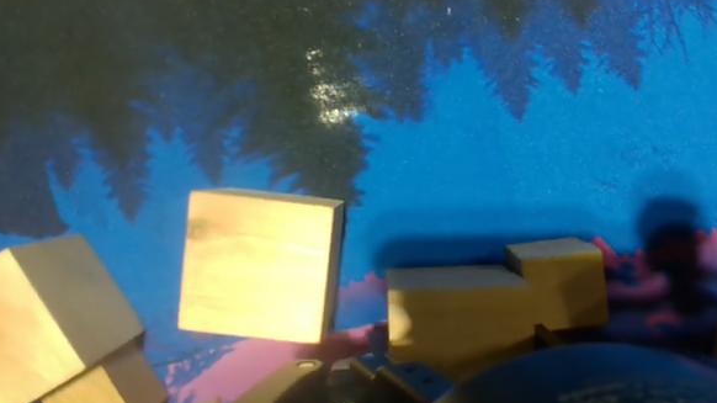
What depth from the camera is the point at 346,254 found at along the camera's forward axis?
0.24 m

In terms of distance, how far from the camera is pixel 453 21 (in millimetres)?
232

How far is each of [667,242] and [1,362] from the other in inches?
10.30

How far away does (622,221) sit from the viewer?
235 mm

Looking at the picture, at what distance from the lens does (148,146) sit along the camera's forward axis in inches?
9.44

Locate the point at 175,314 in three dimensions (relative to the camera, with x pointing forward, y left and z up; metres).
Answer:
(0.244, 0.080, -0.050)

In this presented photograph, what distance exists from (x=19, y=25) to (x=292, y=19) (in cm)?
11.6

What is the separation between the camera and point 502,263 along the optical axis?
0.780 ft

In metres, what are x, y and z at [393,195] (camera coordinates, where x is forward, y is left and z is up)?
(0.237, -0.015, 0.003)

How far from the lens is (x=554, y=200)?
235 millimetres

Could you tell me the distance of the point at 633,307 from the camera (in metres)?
0.24

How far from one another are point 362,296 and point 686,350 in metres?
0.14

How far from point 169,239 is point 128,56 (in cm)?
7.9

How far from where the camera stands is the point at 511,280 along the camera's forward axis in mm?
202

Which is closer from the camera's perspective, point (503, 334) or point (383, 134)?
point (503, 334)

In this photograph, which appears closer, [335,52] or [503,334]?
[503,334]

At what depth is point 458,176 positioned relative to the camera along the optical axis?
0.774 feet

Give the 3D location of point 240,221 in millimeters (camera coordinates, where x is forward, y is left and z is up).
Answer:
(192, 41, -7)

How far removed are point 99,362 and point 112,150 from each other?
88mm

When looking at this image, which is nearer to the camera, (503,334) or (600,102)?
(503,334)

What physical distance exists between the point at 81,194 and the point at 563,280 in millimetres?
201
